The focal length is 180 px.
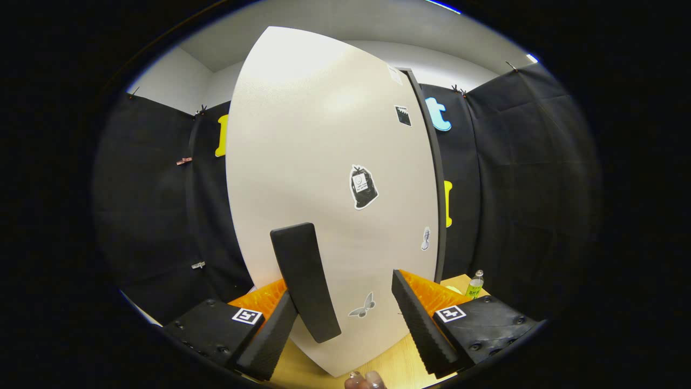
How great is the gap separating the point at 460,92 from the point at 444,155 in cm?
65.9

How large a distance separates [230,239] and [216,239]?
10.2cm

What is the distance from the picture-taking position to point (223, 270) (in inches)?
30.52

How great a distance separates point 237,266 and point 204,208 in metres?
0.427

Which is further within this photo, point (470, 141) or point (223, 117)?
point (470, 141)

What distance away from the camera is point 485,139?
0.819 metres

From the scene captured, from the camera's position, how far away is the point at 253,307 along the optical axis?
81 mm

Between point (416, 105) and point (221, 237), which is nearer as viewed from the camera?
point (416, 105)

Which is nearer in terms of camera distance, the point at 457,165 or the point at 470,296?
the point at 470,296

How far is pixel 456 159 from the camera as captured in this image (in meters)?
0.904

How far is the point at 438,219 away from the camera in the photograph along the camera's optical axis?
342 millimetres

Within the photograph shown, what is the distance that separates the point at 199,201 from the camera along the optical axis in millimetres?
744

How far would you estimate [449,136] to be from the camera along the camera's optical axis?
0.888 meters

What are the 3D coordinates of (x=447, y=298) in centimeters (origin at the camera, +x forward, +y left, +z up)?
(8.5, -6.3, -7.2)

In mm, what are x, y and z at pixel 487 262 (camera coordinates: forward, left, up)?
(872, -942, -482)

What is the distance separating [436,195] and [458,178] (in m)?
0.763

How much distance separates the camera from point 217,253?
30.35 inches
